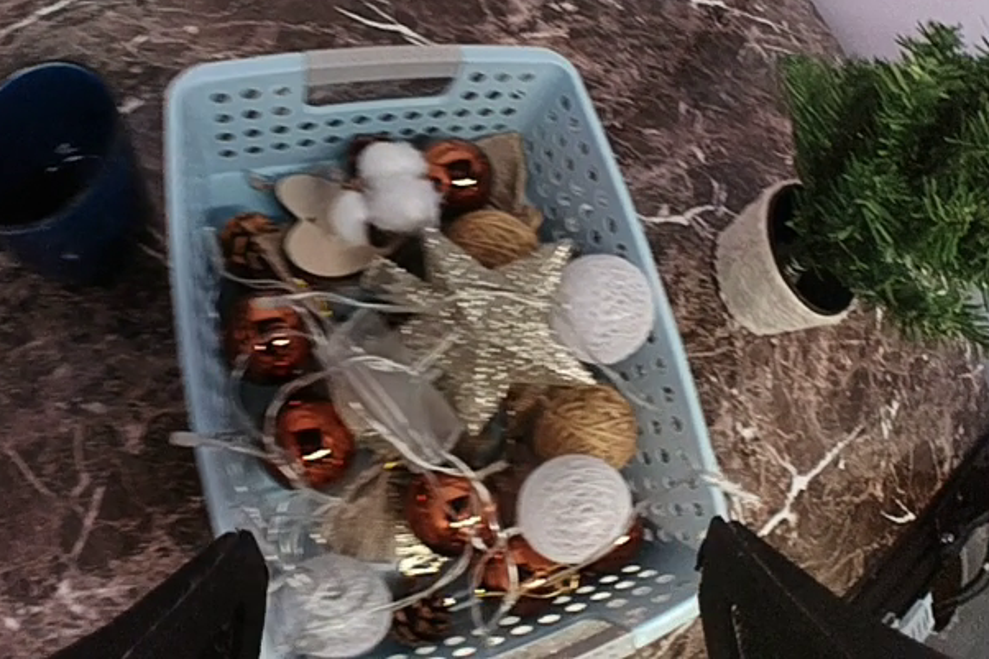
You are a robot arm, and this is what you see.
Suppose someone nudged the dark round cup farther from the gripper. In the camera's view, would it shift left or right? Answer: Left.
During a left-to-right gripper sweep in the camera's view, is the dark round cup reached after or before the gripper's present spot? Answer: Before.
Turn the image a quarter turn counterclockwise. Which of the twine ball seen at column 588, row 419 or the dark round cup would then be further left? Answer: The dark round cup.
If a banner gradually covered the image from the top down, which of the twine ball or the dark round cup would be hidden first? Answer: The dark round cup.
